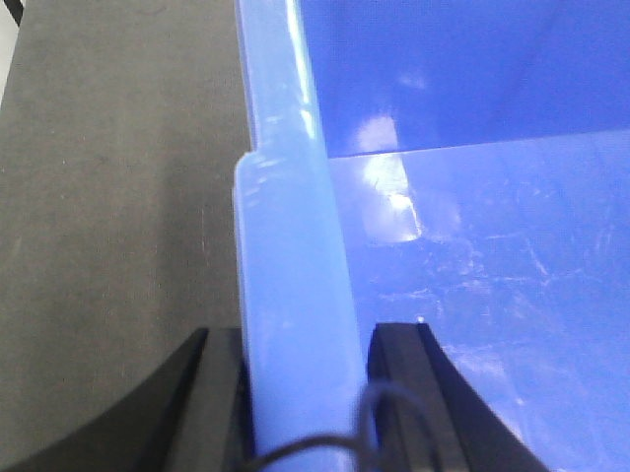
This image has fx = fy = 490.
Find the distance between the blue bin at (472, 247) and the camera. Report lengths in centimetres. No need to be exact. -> About 30 cm from the camera.
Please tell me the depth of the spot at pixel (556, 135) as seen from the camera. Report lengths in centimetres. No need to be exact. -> I'd estimate 33 cm.
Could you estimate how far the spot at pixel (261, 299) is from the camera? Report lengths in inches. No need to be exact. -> The camera is 4 in from the spot at pixel (261, 299).
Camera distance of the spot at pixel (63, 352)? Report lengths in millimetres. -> 420 mm, roughly.
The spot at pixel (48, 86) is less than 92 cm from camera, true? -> yes
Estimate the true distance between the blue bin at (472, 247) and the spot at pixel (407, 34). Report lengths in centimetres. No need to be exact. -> roughly 13 cm
